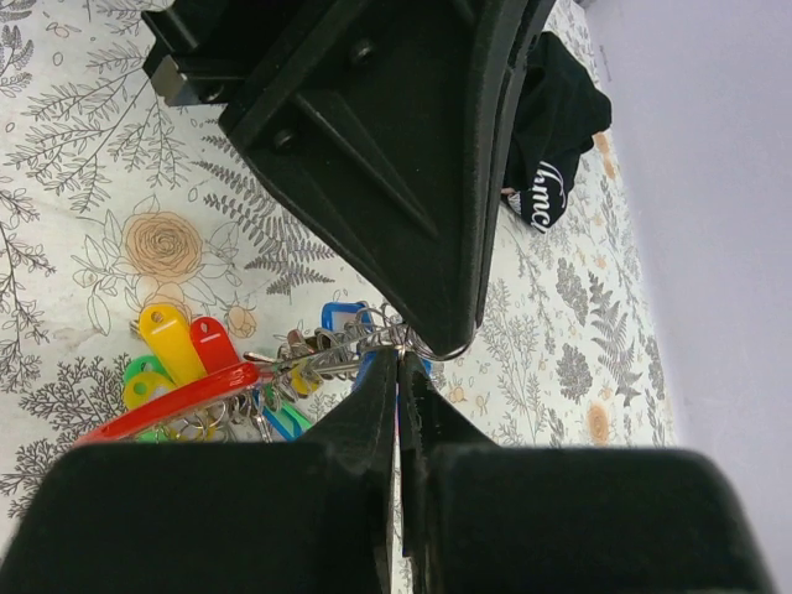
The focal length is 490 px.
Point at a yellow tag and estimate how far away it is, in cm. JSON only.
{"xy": [163, 327], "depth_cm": 23.9}
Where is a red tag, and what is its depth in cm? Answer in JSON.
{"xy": [210, 339], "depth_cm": 24.7}
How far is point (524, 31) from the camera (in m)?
0.110
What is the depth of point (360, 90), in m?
0.112
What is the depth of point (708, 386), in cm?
59.4
